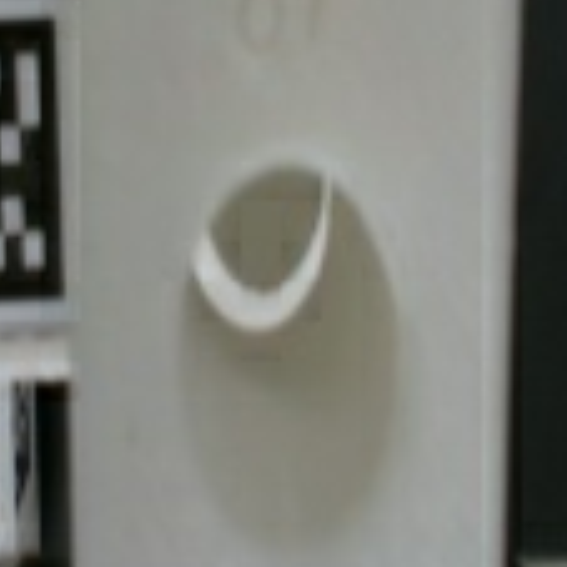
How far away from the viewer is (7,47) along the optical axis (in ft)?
0.312

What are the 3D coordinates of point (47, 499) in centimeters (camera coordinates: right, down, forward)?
(-6.0, 3.1, 20.0)

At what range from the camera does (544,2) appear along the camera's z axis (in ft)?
0.612

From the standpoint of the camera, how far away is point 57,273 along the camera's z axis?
0.099 m

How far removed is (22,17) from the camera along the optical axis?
0.312 ft

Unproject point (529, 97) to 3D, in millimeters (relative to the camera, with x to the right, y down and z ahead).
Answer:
(57, -25, 190)

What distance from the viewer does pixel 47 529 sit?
0.201 m

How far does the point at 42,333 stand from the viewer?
100mm

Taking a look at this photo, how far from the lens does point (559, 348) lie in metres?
0.198

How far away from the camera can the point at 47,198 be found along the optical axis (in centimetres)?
9.8

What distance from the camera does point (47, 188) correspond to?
0.098 m
